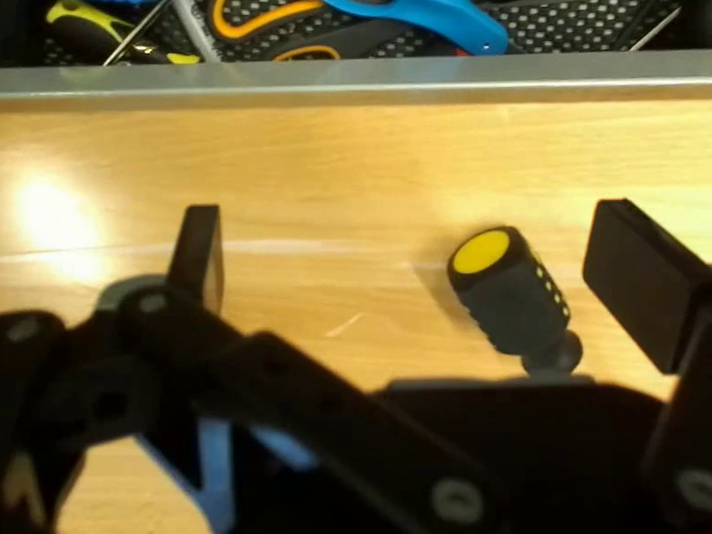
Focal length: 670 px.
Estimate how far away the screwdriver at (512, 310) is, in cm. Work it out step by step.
Real size ≈ 3.6 cm
Edge pixels: (482, 331), (554, 281)
Size in pixels = √((554 − 482)² + (331 − 281)²) = 88 px
Distance from the camera = focal length × real size / size in pixels = 670 × 3.6 / 88 = 27.4 cm
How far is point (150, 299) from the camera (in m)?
0.111
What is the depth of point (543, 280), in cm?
27.3
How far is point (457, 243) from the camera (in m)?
0.278
